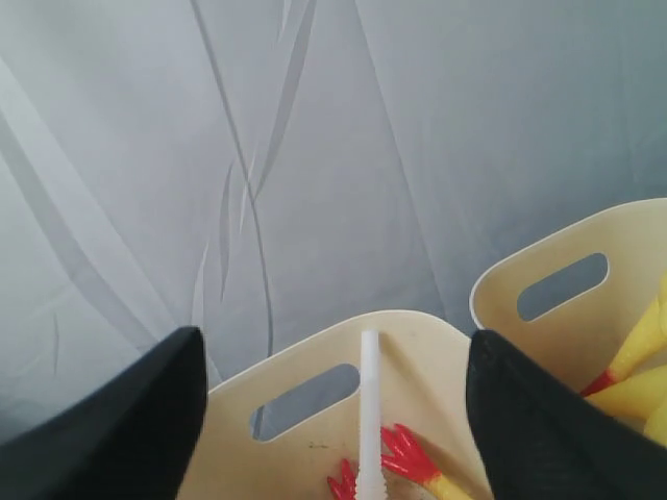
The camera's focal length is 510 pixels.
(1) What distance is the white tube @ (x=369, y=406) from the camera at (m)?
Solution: 0.297 metres
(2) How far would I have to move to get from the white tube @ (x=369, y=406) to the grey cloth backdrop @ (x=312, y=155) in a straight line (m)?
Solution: 0.234 metres
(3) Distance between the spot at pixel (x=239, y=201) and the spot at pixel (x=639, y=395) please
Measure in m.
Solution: 0.321 metres
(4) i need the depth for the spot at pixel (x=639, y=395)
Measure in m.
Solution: 0.267 metres
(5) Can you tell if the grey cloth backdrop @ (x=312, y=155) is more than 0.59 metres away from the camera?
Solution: no
